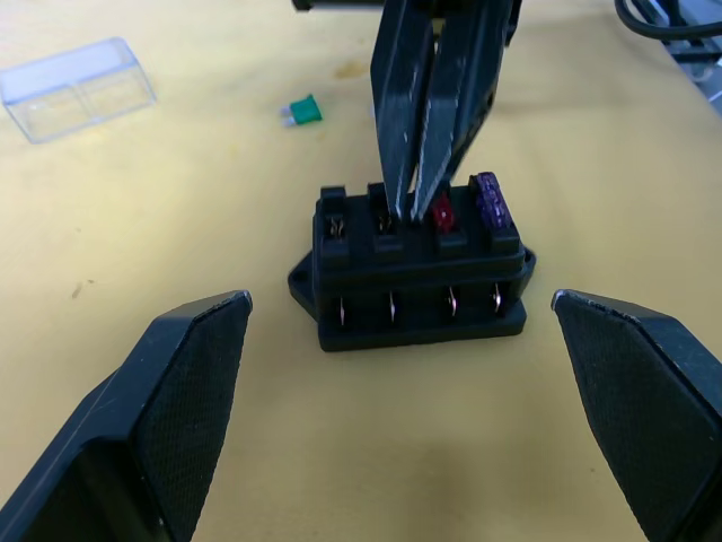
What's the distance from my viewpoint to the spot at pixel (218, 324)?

Around 0.082 m

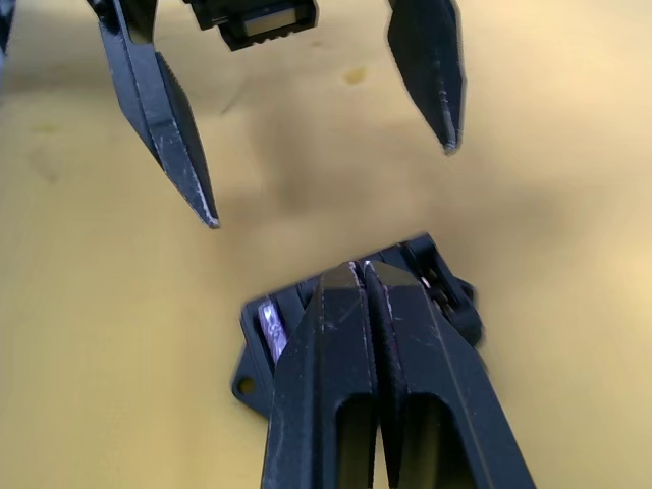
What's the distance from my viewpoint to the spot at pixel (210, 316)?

Around 0.133 m

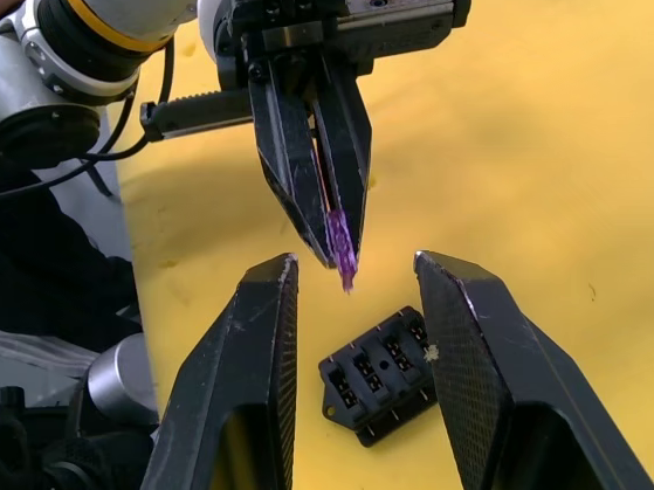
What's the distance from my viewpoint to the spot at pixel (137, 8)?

Around 0.217 m

